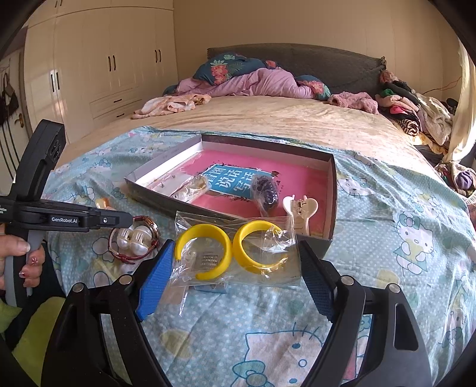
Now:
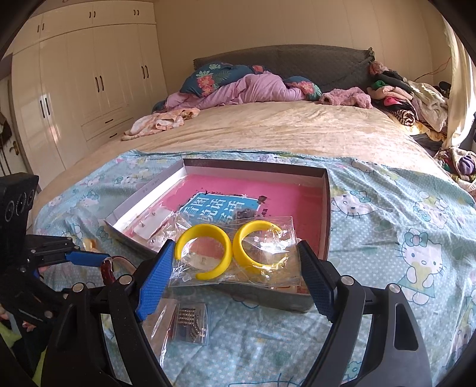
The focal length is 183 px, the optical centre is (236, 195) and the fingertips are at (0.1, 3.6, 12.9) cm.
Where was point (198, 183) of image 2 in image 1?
[214, 156]
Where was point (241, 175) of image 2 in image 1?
[255, 153]
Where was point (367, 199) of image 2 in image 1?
[367, 185]
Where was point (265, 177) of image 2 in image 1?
[277, 157]
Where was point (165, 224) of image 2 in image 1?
[186, 184]
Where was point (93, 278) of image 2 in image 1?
[106, 233]
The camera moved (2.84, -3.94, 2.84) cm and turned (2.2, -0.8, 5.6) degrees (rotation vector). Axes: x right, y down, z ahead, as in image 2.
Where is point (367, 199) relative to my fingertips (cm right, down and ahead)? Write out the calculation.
In image 1: (367, 185)
Lens distortion: too large to triangulate
Depth by eye ≈ 25.0 cm
Right of the camera ≈ 22.2 cm
Down from the camera ≈ 0.7 cm
Offset = (right, down, depth) - fingertips = (22.2, 0.7, 25.0) - (0.1, 3.6, 12.9) = (22.1, -2.9, 12.1) cm
Between the fingers? no
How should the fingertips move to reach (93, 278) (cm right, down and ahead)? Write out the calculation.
In image 1: (106, 233)
Lens distortion: too large to triangulate
Depth by eye ≈ 18.8 cm
Right of the camera ≈ -21.4 cm
Down from the camera ≈ 12.4 cm
Offset = (right, down, depth) - fingertips = (-21.4, 12.4, 18.8) - (0.1, 3.6, 12.9) = (-21.5, 8.8, 5.9) cm
Between the fingers? no
